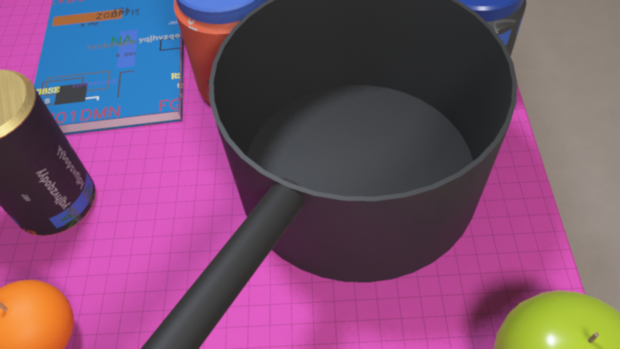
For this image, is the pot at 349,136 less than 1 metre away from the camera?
Yes.
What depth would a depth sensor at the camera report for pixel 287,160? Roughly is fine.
About 0.49 metres.
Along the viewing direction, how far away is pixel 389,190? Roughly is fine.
About 0.46 metres.
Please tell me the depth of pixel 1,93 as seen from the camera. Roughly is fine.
About 0.38 metres.
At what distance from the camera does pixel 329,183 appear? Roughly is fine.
About 0.47 metres.
